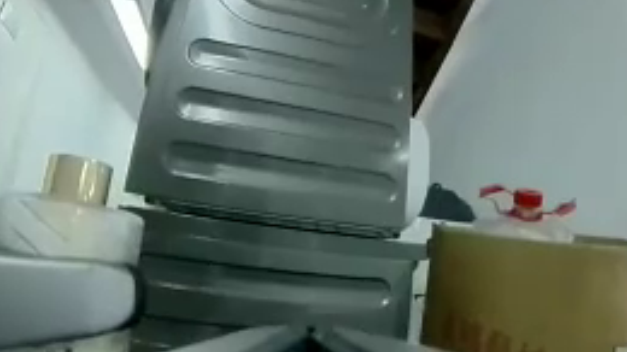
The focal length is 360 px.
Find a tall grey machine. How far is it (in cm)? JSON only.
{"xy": [271, 141], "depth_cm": 58.4}
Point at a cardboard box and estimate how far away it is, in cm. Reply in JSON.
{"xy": [529, 307], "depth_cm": 55.3}
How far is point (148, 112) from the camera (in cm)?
54.5
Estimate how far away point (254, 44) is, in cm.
61.1
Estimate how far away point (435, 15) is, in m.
1.778
